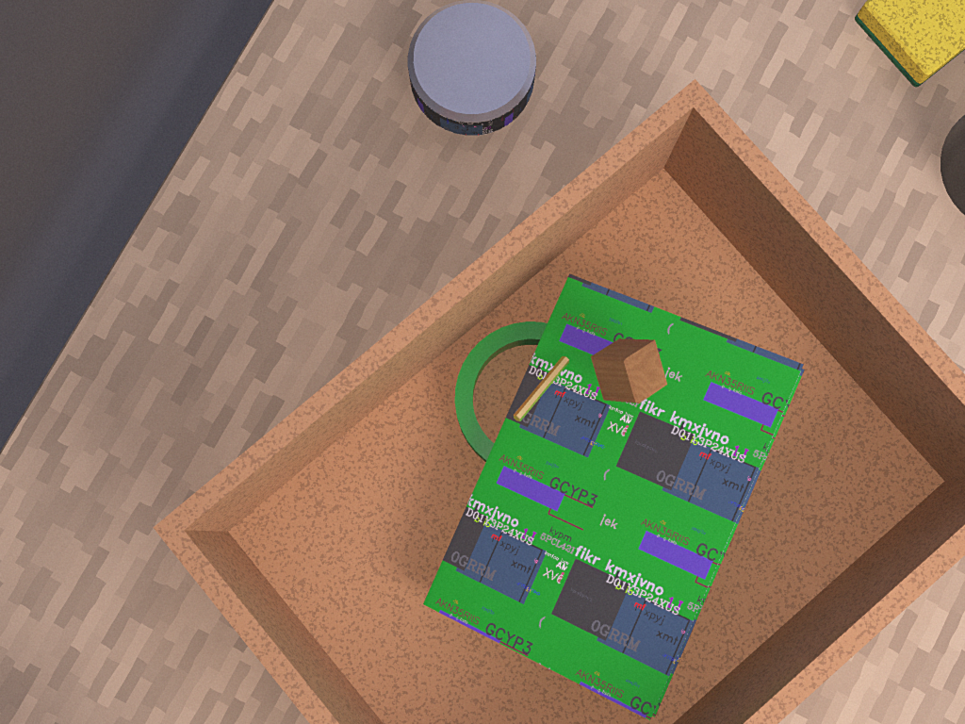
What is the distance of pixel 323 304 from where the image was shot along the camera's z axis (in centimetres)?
80.6

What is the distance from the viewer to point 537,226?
0.69m

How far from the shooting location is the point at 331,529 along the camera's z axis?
2.563ft

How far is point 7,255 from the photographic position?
74.6 centimetres

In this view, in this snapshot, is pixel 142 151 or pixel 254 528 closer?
pixel 254 528

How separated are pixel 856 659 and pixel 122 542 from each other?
47.8cm

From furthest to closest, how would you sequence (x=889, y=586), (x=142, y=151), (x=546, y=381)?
(x=142, y=151), (x=546, y=381), (x=889, y=586)

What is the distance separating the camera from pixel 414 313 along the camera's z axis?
683 mm

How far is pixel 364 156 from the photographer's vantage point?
82.1 cm

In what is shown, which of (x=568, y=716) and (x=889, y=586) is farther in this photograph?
(x=568, y=716)

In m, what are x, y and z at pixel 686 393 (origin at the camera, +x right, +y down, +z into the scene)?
(0.121, 0.019, 0.719)

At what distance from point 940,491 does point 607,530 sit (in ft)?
0.74

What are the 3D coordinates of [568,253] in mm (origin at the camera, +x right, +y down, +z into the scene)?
(58, -73, 808)

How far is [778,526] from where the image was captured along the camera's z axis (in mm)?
781

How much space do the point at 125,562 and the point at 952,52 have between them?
639 millimetres

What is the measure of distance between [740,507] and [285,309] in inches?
12.72

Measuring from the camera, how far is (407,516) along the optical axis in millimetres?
783

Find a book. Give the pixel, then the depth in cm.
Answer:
(613, 498), 72.0 cm
